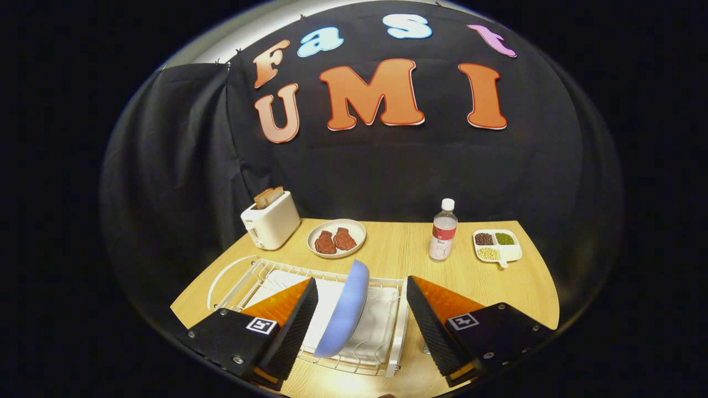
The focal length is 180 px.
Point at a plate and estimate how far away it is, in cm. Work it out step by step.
Pixel: (357, 231)
Edge pixels: (308, 246), (366, 231)
Apparent span = sqrt((366 - 308)^2 + (246 - 231)^2) = 60 px
Real span ≈ 19.6 cm
Depth = focal length * real span / apparent span = 180 * 19.6 / 60 = 58.8 cm
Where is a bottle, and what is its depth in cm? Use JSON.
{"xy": [446, 220], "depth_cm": 36.3}
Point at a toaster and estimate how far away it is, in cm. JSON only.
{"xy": [271, 223], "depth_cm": 54.0}
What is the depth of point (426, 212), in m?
0.662
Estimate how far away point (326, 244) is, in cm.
55.2
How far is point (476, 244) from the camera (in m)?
0.428
